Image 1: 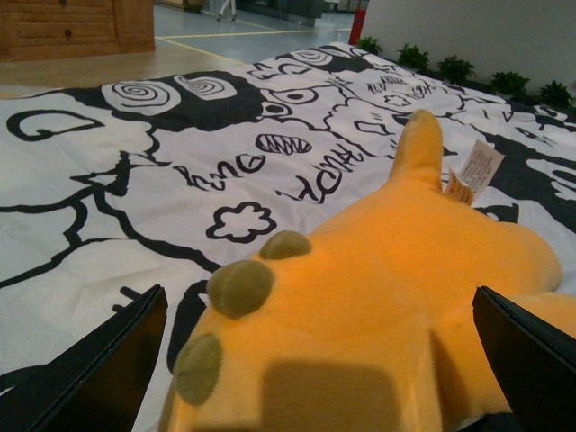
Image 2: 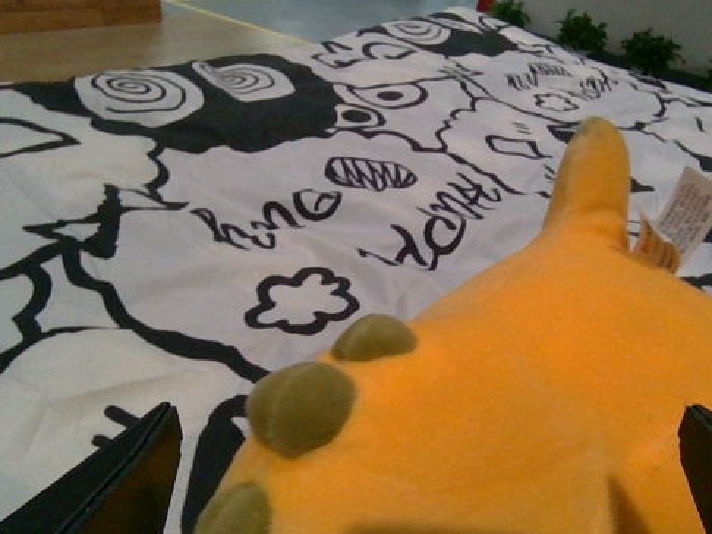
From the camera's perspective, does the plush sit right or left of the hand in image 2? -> Right
